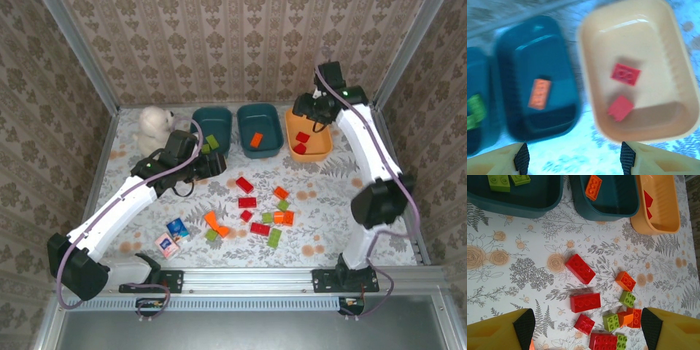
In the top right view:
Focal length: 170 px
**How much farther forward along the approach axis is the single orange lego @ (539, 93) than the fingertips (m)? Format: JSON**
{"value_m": 0.264}

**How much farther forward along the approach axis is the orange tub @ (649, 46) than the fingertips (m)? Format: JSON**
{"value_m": 0.264}

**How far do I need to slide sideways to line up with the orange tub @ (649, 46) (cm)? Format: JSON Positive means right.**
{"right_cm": 15.3}

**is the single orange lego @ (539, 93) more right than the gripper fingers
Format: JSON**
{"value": false}

